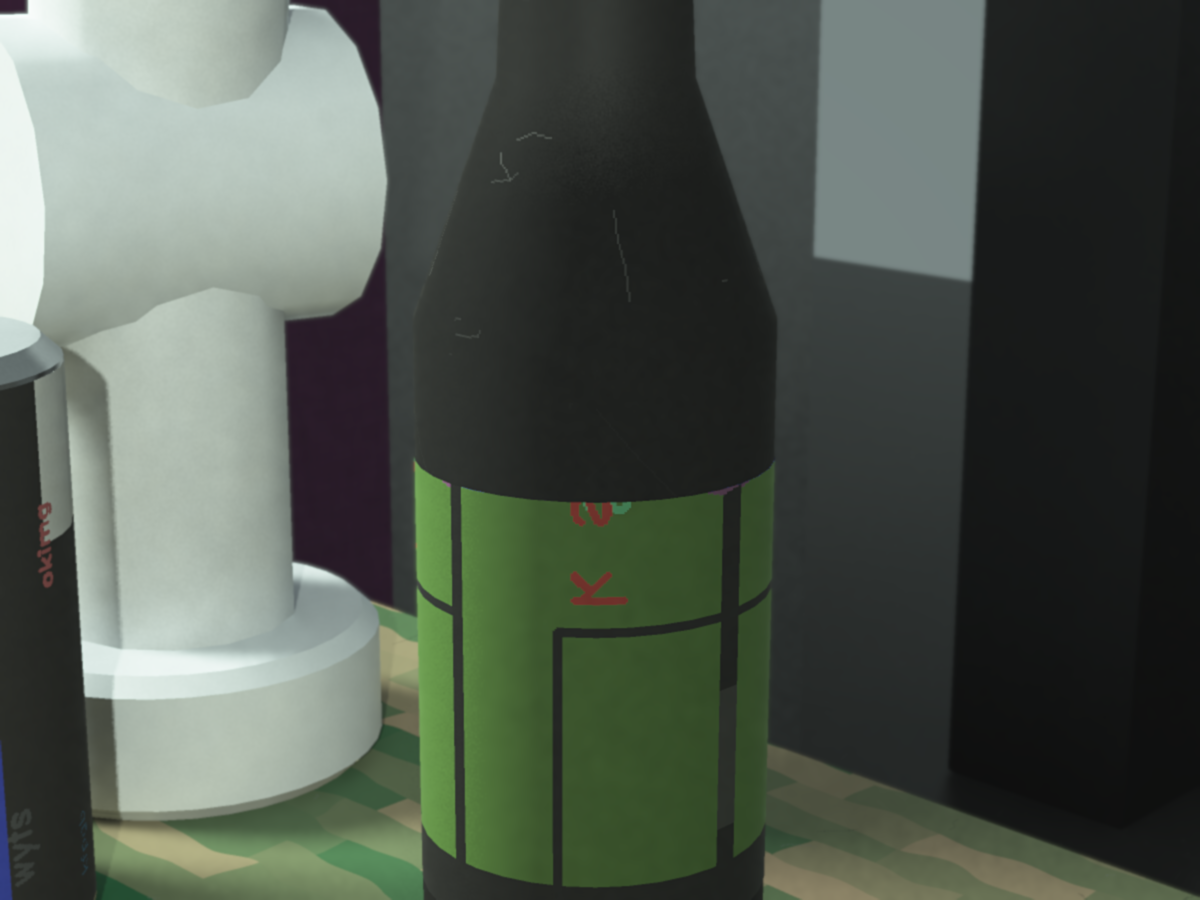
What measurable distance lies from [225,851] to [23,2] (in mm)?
945

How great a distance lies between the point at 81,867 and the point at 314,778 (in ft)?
0.26

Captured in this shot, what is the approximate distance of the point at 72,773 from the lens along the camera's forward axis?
0.43 m

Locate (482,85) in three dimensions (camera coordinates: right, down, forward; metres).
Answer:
(-0.089, -0.277, 1.650)

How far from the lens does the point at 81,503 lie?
496 mm

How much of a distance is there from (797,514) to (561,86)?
171.5 cm

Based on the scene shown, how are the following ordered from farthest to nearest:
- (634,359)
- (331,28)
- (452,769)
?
(331,28), (452,769), (634,359)

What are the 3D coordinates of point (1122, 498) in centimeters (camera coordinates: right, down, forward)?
(55.7, 5.2, 231.1)

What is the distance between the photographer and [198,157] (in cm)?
46.6

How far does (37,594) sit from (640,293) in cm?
14.8

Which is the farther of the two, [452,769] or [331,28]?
[331,28]

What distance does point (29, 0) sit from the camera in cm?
47.5

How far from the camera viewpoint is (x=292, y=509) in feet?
5.03

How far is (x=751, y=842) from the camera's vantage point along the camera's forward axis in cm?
36.5

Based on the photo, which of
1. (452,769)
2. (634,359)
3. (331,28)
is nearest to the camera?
(634,359)

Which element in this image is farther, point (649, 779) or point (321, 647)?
point (321, 647)

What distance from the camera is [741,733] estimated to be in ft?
1.17

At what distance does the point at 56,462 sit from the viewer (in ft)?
1.35

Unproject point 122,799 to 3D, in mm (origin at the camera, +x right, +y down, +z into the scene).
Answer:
(-107, 79, 487)

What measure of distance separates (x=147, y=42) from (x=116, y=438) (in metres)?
0.09

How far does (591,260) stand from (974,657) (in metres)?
2.22

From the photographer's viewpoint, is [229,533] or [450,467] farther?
[229,533]

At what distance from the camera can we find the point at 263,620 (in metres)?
0.51
